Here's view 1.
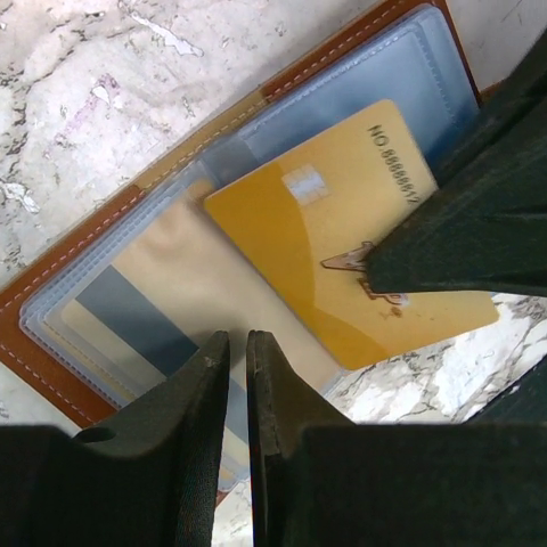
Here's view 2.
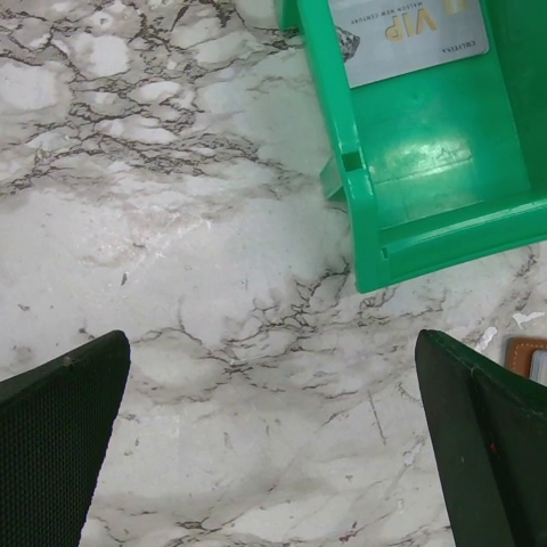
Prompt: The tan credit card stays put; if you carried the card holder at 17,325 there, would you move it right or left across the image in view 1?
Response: right

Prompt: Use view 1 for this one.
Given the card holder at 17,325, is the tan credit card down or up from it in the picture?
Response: up

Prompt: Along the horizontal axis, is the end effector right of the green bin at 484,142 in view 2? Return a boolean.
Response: false

